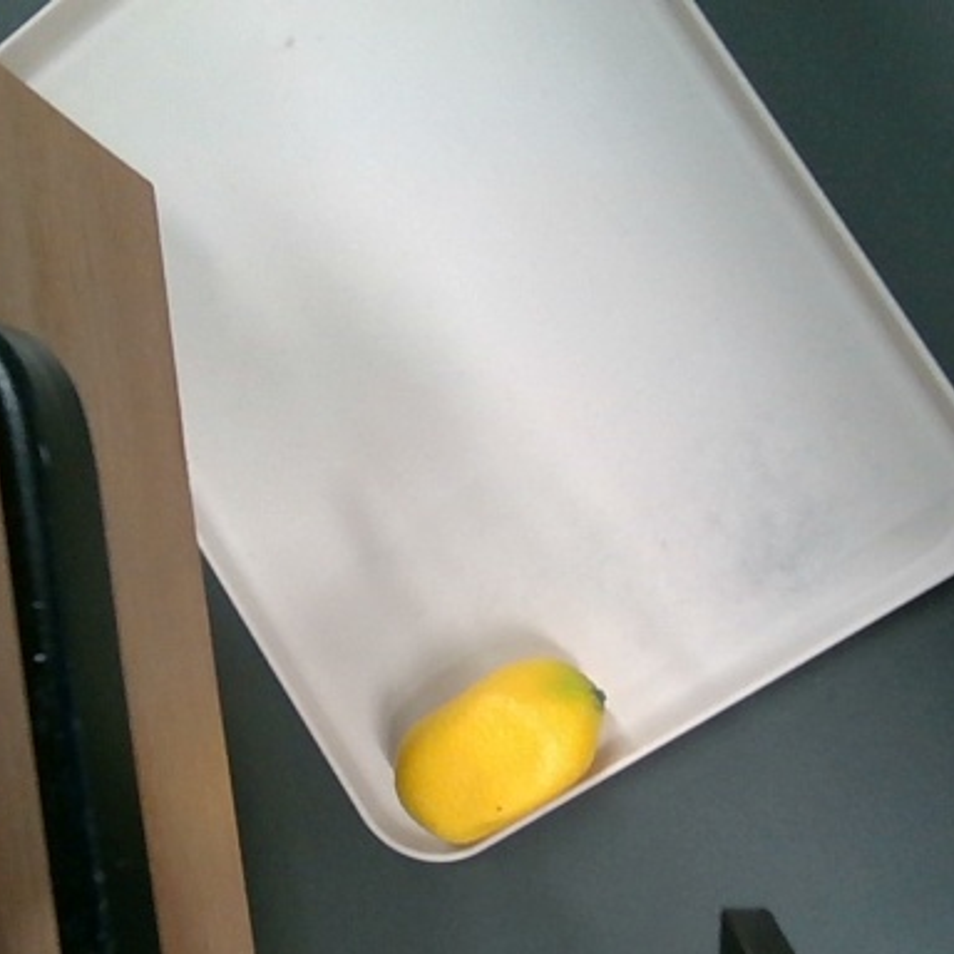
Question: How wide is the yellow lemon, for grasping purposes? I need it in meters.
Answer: about 0.048 m

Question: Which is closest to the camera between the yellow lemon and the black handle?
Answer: the black handle

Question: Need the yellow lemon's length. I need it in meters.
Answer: about 0.080 m

